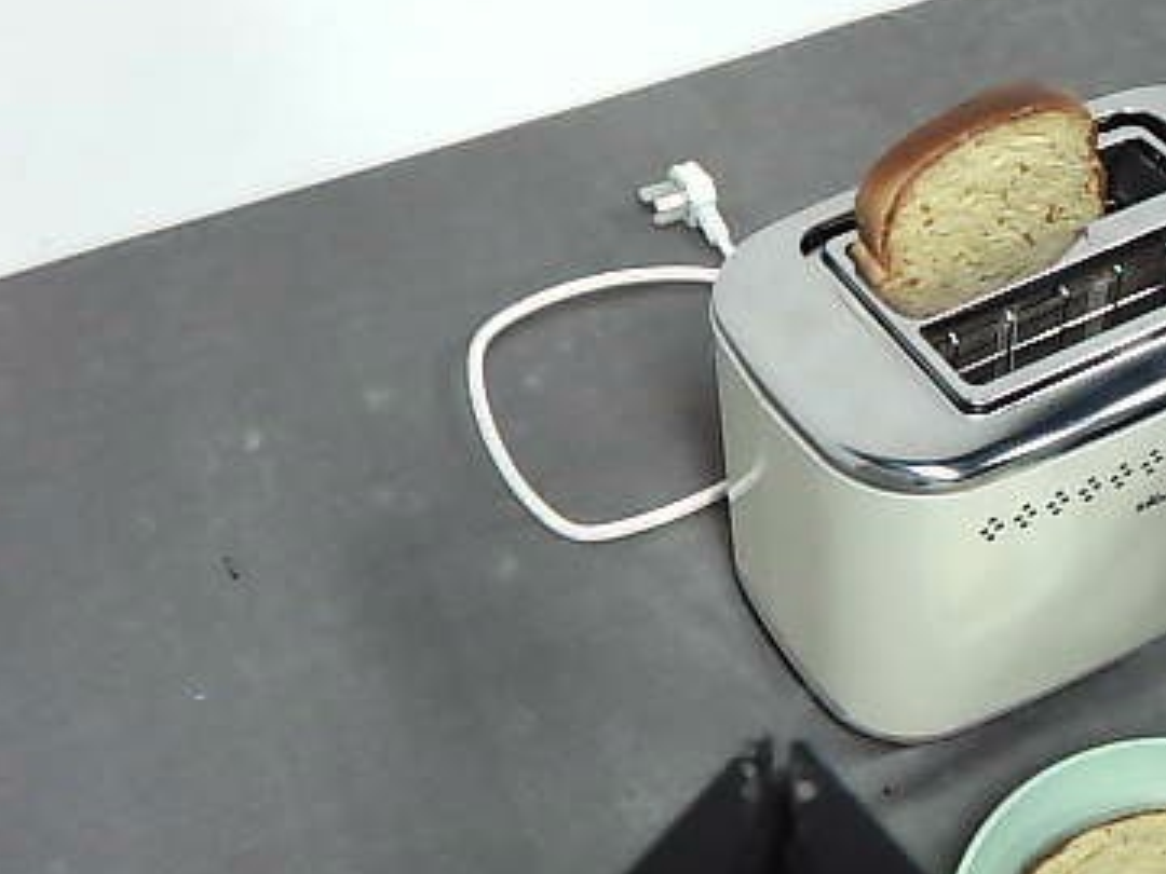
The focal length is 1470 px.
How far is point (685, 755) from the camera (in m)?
0.617
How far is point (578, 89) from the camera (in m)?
0.930
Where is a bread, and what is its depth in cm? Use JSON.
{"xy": [992, 186], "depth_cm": 53.8}
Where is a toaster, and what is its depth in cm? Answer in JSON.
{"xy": [999, 490], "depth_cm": 48.7}
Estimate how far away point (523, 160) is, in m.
0.897
